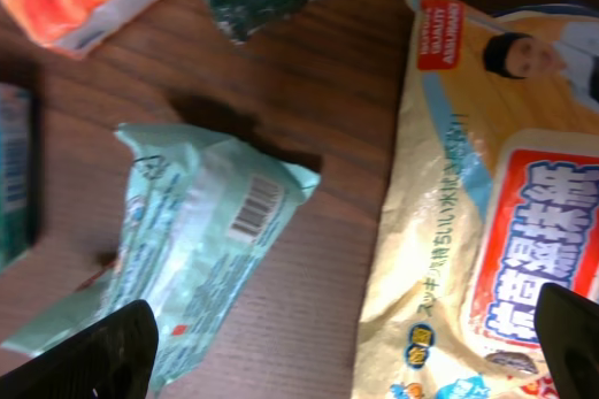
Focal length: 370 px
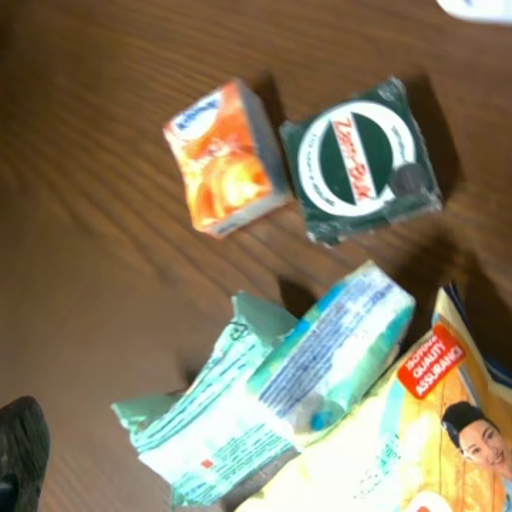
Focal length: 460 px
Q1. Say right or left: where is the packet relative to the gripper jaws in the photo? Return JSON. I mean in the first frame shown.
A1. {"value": "left"}

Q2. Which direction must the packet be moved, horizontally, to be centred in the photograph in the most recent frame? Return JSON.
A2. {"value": "left"}

